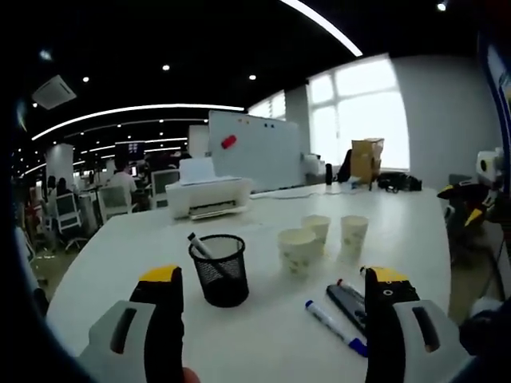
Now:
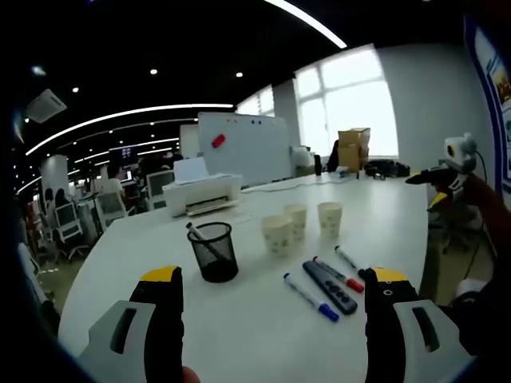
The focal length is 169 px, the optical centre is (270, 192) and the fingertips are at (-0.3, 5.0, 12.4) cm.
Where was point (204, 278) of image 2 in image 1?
[208, 300]
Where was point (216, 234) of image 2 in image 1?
[226, 253]
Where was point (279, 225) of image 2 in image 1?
[302, 242]
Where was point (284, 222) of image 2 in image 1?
[308, 238]
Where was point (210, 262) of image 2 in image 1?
[214, 280]
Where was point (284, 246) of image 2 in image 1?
[305, 266]
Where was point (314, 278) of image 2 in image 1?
[341, 307]
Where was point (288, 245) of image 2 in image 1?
[309, 264]
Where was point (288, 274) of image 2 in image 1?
[311, 302]
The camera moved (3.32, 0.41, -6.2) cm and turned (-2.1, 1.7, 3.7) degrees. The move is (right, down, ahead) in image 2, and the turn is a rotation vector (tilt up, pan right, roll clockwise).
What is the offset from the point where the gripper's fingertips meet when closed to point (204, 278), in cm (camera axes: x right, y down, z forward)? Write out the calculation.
Same point in image 1: (208, 300)
Lens distortion: too large to triangulate
Depth ≈ 28.7 cm
Right of the camera ≈ -13.1 cm
Down from the camera ≈ 17.2 cm
From the fingertips = (right, down, depth) - fingertips = (-13.1, 17.2, 28.7) - (-0.3, 5.0, 12.4) = (-12.8, 12.2, 16.3) cm
Would closing now pinch that exact spot? no
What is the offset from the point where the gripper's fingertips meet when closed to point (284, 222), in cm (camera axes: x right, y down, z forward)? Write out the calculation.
Same point in image 1: (308, 238)
Lens distortion: small
With the camera's turn undone = (308, 238) rotated by (2.1, -1.7, -3.7) degrees = (305, 229)
Shift in x = 305 - 284 = 21 px
Pixels from centre = 305 - 270 = 35 px
Depth = (focal length * move right - pixels from centre * move ahead) / shift = (169 * 3.32 - 35 * (-6.2)) / 21 = (561.08 - (-217)) / 21 = 778.08 / 21 = 37.1 cm
Right of the camera ≈ 3.2 cm
Down from the camera ≈ 6.7 cm
From the fingertips = (right, down, depth) - fingertips = (3.2, 6.7, 37.1) - (-0.3, 5.0, 12.4) = (3.5, 1.7, 24.7) cm
Would closing now pinch that exact spot? no
